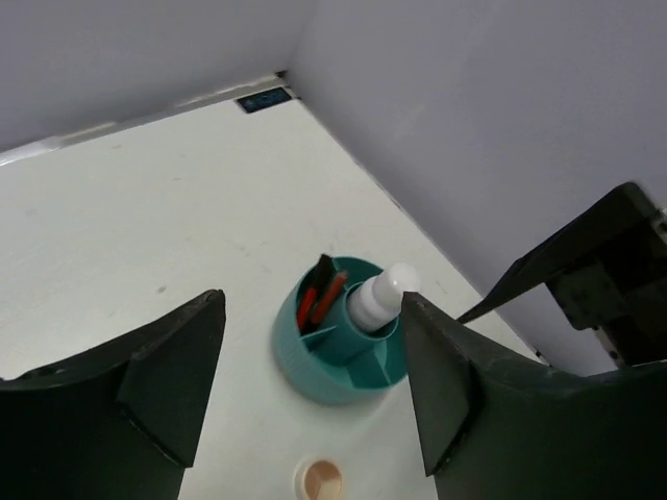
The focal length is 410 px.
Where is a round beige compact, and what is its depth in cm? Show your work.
Position in the image: (318, 481)
Opposite edges: (295, 479), (342, 479)
Span in pixels = 342 − 295 = 47 px
Actual span ≈ 4.9 cm
Distance from the camera = focal length × actual span / span in pixels = 410 × 4.9 / 47 = 42.7 cm
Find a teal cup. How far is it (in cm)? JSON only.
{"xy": [339, 365], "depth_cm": 46.0}
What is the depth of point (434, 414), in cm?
10.3
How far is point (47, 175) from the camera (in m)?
0.47
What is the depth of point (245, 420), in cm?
42.3
